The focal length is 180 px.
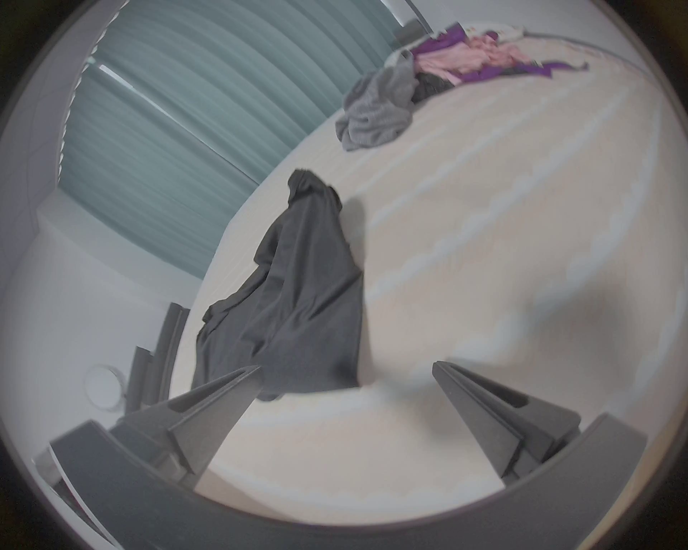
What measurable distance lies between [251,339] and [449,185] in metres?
0.294

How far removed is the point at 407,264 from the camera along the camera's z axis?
0.145 metres

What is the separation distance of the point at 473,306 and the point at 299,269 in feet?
0.559

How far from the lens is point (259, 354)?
206 mm

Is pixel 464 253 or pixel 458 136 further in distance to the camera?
pixel 458 136

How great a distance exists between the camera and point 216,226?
1653 mm

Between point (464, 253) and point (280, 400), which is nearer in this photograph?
point (464, 253)

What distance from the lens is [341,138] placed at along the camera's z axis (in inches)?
15.64

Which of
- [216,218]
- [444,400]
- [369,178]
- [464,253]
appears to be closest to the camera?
[444,400]

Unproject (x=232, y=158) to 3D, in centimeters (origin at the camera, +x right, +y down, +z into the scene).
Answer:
(-90.9, -95.0, 121.8)

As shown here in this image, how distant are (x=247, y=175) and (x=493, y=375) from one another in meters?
1.809

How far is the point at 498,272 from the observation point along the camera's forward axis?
0.318ft

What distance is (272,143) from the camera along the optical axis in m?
1.204

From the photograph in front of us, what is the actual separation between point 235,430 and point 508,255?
0.351 meters

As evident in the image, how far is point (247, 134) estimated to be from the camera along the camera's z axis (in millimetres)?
1107

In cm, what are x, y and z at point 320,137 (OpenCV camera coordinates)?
(-9.9, -59.0, 67.9)

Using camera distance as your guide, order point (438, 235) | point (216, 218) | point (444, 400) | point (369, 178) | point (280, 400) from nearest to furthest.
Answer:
point (444, 400), point (438, 235), point (280, 400), point (369, 178), point (216, 218)

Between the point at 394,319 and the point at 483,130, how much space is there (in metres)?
0.236

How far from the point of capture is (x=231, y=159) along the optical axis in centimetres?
122.0

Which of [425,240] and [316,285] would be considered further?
[316,285]

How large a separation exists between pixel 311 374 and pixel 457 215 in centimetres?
18.1

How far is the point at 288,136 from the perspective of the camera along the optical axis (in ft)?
3.913

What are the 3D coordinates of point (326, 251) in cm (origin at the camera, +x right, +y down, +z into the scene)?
(-1.8, -2.5, 19.8)
